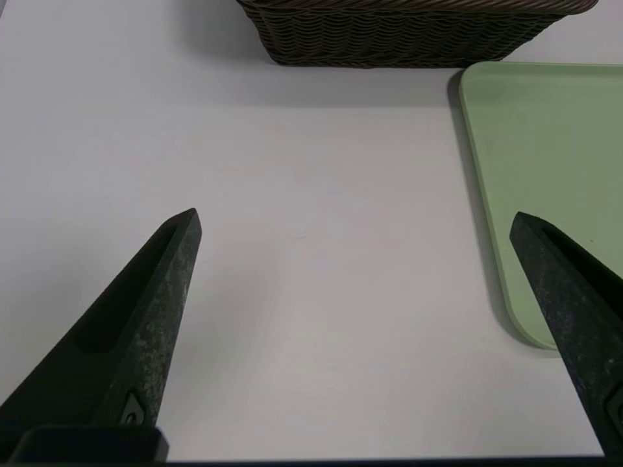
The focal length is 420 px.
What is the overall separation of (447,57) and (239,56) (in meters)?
0.194

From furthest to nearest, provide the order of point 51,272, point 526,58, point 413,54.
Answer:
point 526,58
point 413,54
point 51,272

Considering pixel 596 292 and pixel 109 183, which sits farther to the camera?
pixel 109 183

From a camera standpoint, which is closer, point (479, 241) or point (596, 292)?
point (596, 292)

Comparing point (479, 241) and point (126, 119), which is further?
point (126, 119)

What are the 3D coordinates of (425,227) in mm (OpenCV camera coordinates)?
(90, -5, 327)

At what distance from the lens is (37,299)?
0.961 feet

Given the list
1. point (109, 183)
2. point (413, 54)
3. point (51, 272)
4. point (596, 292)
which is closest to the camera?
point (596, 292)

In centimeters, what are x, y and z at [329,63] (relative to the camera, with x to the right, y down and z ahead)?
(1.7, -15.8, 38.8)

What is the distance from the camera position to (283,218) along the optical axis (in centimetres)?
32.6

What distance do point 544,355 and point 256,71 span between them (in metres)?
0.335

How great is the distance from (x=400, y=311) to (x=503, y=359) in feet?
0.259

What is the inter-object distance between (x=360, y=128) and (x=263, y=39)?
112 millimetres

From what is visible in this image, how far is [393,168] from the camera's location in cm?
34.9

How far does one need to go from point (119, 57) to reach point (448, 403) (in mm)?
399

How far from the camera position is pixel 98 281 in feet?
0.985

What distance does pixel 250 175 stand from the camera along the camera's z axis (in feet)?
1.118

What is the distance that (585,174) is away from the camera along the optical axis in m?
0.353

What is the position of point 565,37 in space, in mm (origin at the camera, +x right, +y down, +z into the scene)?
(269, -208, 430)

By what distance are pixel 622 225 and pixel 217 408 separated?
0.344 m

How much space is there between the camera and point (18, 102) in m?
0.362

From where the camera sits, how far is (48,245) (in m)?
0.310

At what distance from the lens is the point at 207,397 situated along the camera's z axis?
0.886 feet
